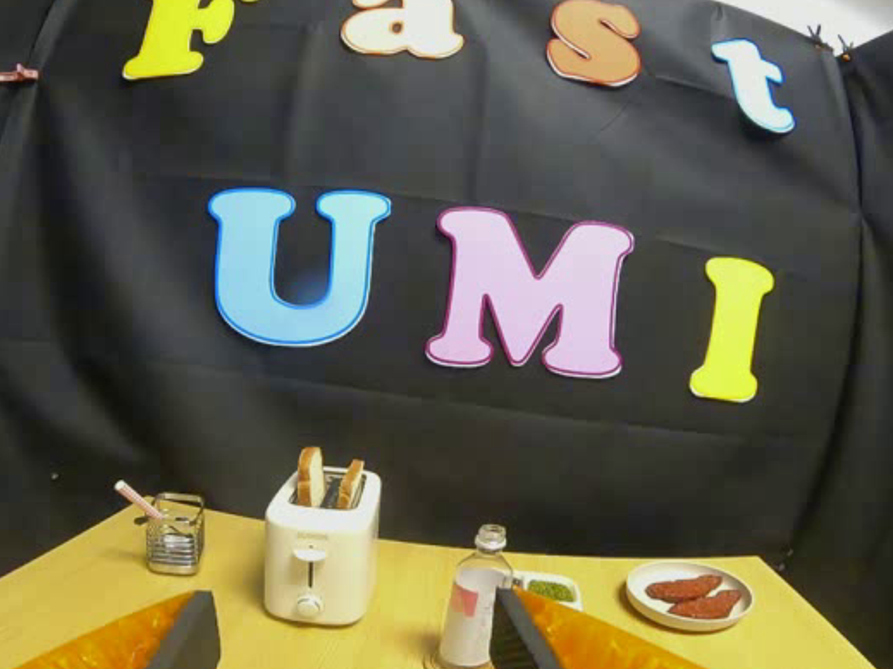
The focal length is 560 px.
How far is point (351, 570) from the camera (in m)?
0.59
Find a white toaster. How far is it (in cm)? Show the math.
Pixel: (319, 546)
Edges: (266, 544), (374, 549)
Apparent size = √((374 − 266)² + (549 − 544)²) = 108 px
Actual size ≈ 11.8 cm
Depth = focal length × actual size / apparent size = 560 × 11.8 / 108 = 61.2 cm
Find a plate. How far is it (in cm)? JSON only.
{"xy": [654, 571], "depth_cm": 72.7}
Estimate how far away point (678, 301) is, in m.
0.91
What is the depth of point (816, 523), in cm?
91.7
